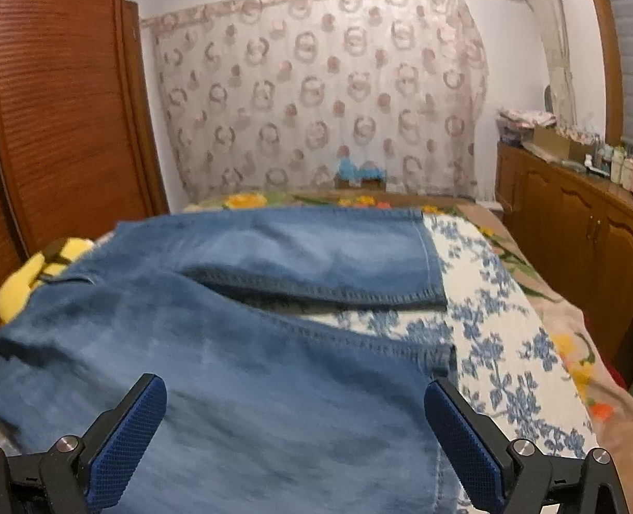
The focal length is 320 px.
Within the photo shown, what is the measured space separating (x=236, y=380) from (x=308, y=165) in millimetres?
2066

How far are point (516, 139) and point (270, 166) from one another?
1686 millimetres

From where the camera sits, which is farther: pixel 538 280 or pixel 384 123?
pixel 384 123

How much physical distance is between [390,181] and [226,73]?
1.359 metres

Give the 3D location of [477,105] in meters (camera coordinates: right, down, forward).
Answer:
(1.092, -1.039, 1.792)

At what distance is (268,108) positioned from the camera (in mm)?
1989

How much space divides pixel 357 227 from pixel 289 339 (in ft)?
0.803

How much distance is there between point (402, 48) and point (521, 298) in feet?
6.615

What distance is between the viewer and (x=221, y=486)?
5.59 inches

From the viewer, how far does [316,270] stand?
13.98 inches

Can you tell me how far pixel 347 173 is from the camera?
80.88 inches

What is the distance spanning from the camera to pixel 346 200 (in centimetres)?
145.4

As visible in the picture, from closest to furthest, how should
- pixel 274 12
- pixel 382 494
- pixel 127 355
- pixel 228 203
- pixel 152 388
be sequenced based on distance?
pixel 152 388
pixel 382 494
pixel 127 355
pixel 228 203
pixel 274 12

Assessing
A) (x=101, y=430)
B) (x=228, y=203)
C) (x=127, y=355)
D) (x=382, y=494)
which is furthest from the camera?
(x=228, y=203)

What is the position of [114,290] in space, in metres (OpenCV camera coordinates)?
(-0.194, 0.029, 0.263)

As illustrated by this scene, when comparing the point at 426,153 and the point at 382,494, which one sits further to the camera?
the point at 426,153

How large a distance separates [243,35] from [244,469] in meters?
2.328

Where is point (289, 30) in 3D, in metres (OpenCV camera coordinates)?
(-0.144, -1.507, 1.724)

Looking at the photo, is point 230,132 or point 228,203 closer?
point 228,203

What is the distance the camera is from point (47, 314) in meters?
0.236

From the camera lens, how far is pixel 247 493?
0.140 metres

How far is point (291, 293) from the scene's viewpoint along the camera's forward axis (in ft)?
0.971

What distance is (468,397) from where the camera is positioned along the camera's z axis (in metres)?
0.200
